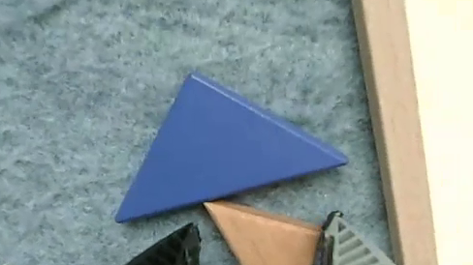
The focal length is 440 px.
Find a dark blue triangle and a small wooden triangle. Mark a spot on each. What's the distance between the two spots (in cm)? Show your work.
Dark blue triangle: pixel (218, 147), depth: about 11.4 cm
Small wooden triangle: pixel (274, 246), depth: about 12.1 cm
Difference across the image: about 3.1 cm
Depth difference = 12.1 - 11.4 = 0.7 cm
Total distance = sqrt(difference across the image^2 + depth difference^2) = sqrt(3.1^2 + 0.7^2) = 3.2 cm
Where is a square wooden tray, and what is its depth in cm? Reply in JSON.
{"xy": [440, 4], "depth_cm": 11.1}
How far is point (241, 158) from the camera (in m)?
0.114
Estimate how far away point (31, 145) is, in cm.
12.6
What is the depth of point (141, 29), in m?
0.117
